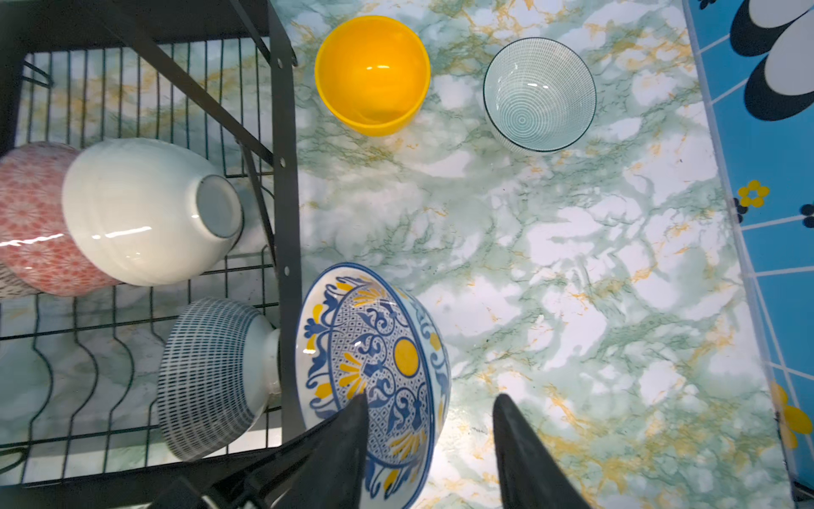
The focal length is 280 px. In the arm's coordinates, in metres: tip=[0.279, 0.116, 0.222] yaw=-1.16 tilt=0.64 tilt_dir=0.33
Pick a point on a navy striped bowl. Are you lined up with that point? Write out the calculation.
Navy striped bowl: pixel (210, 378)
Spot straight below the gripper: (412, 336)
Error right in the picture ≈ -0.140 m
Error up in the picture ≈ -0.015 m
Picture right, in the arm's axes = (cos(yaw), sin(yaw)) = (cos(-1.16), sin(-1.16)) = (0.399, -0.917)
Picture up, in the arm's axes = (-sin(yaw), cos(yaw)) = (0.917, 0.399)
Move = error right × picture right + error up × picture up = -0.140 × (0.399, -0.917) + (-0.015) × (0.917, 0.399) = (-0.070, 0.122) m
Target = tip + move = (0.279, 0.116) + (-0.070, 0.122) = (0.209, 0.238) m
Length of the move = √((-0.070)² + 0.122²) = 0.141 m
Lined up (within 0.02 m)? 0.141 ≥ 0.02, so no
